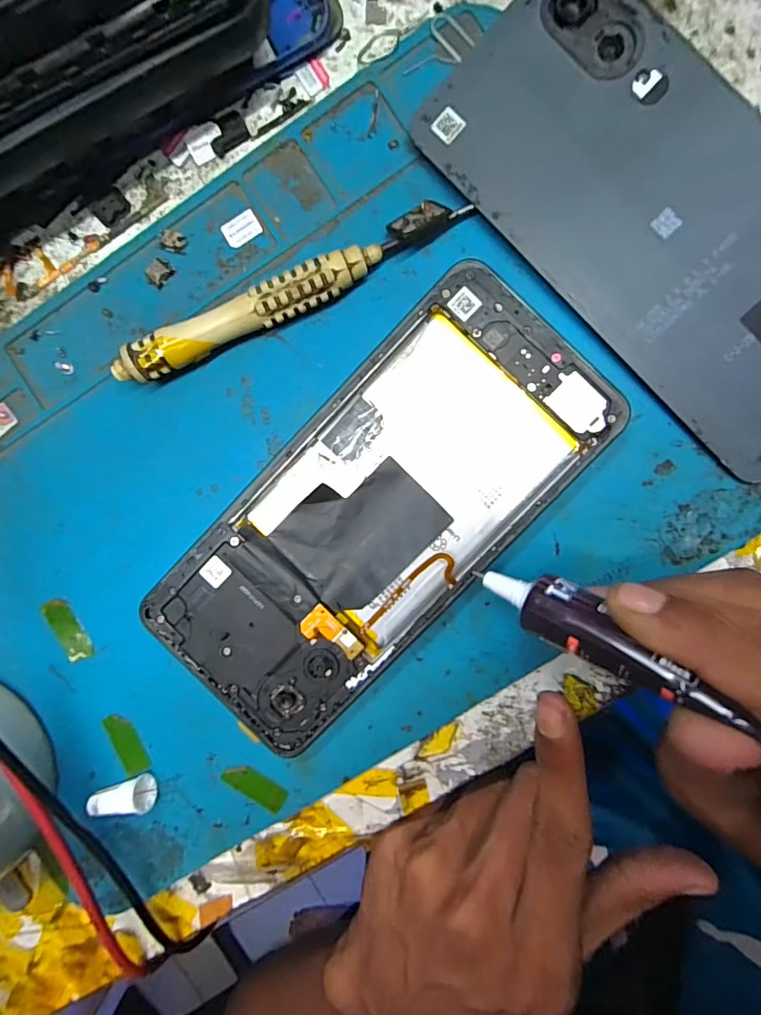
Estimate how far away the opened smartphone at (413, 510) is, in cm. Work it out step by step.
Edge pixels: (557, 332), (208, 688)
Physical span parallel to the image plane ≈ 16.5 cm
Apparent span = √((557 - 208)² + (688 - 332)²) = 499 px
Focal length ≈ 450 px
Distance = focal length · physical span / apparent span = 450 · 16.5 / 499 = 14.9 cm
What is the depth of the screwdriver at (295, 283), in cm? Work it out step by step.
Edge pixels: (113, 378), (474, 208)
Physical span parallel to the image plane ≈ 13.0 cm
Apparent span = √((474 - 113)² + (378 - 208)²) = 399 px
Distance = focal length · physical span / apparent span = 450 · 13.0 / 399 = 14.7 cm
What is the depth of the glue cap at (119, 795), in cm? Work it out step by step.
Edge pixels: (87, 815), (158, 786)
Physical span parallel to the image plane ≈ 2.7 cm
Apparent span = √((158 - 87)² + (815 - 786)²) = 77 px
Distance = focal length · physical span / apparent span = 450 · 2.7 / 77 = 15.8 cm
